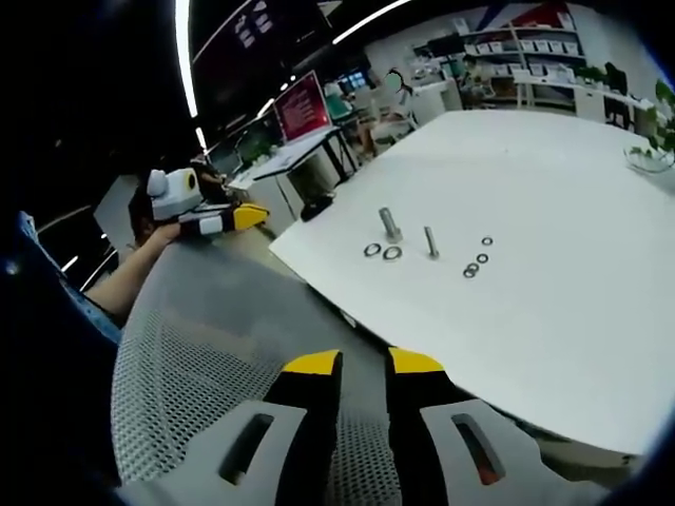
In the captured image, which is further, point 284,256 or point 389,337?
point 284,256

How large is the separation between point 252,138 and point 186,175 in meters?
4.86

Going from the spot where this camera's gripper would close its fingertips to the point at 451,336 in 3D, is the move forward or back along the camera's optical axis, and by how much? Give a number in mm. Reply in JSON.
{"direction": "forward", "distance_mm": 116}

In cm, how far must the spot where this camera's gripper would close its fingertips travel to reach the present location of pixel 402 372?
4.8

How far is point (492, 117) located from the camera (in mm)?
739

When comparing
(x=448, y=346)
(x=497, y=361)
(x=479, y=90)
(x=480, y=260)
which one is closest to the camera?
(x=497, y=361)

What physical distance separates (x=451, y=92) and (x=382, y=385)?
180.93 inches

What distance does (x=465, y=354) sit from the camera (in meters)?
0.22

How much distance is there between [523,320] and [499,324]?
0.112ft

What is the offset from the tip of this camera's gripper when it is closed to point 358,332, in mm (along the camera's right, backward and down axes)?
(-1, -211, 70)

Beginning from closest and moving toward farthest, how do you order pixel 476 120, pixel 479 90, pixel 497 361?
pixel 497 361 < pixel 476 120 < pixel 479 90

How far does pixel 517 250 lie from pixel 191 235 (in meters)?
0.49

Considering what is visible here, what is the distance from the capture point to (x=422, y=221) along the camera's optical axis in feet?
1.40

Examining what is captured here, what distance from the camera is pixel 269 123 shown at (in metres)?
3.95

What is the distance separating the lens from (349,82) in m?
3.34

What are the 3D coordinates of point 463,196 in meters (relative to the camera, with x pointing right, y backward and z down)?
(0.242, -0.428, -0.123)

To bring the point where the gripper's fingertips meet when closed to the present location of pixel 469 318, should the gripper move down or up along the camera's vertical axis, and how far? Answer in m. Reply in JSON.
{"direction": "down", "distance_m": 0.028}

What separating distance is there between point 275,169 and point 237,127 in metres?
4.52

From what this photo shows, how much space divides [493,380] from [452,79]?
15.171ft

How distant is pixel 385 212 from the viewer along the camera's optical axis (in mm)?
388

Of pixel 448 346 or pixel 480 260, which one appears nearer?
pixel 448 346

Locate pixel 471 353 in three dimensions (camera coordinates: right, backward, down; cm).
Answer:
(14.1, -21.5, 11.7)

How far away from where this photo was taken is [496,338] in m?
0.21

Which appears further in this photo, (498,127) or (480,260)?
(498,127)

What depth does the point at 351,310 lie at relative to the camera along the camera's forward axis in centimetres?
34.5

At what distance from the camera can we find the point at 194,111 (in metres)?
3.07

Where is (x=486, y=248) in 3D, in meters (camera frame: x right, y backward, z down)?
(0.217, -0.311, -0.009)
